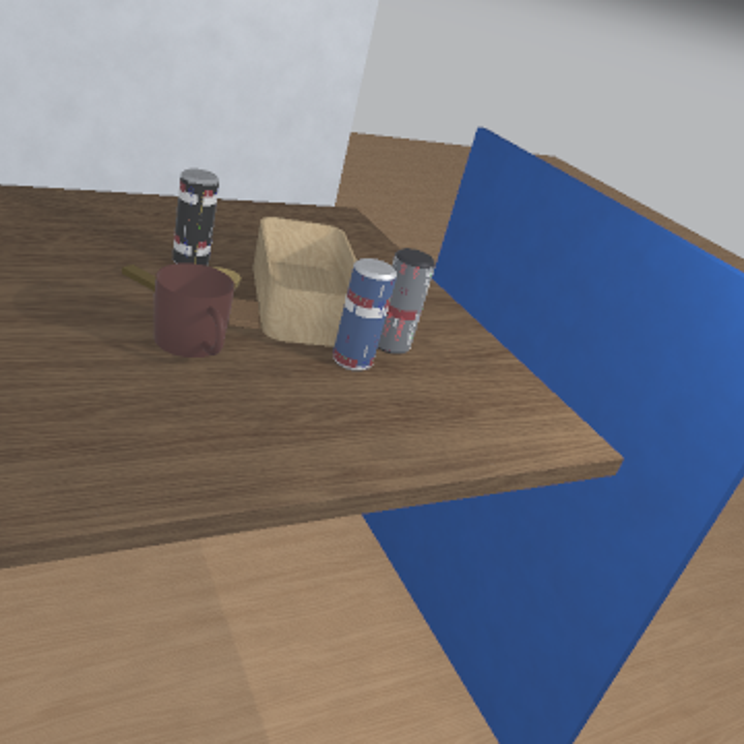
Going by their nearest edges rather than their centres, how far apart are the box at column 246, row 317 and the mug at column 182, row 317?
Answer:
around 1 in
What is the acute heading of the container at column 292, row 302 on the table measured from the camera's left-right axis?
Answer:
around 78 deg
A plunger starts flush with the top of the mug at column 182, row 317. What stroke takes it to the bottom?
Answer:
around 3 in
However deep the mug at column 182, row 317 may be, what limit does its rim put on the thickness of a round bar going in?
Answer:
around 3 in
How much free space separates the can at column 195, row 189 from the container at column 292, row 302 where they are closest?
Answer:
around 3 in
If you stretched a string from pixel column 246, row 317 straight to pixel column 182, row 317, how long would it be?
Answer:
around 6 in
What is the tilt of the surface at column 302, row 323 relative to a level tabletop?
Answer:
around 90 deg
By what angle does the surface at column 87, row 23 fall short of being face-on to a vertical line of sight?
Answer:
around 90 deg
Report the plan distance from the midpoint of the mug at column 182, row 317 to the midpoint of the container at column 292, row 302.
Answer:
around 8 in
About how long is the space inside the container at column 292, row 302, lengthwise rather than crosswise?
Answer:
around 9 in
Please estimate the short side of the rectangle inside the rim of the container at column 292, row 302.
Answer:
around 5 in
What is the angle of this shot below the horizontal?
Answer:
around 30 deg
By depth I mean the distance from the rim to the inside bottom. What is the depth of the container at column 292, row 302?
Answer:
around 3 in
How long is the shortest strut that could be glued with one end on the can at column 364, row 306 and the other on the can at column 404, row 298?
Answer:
around 1 in
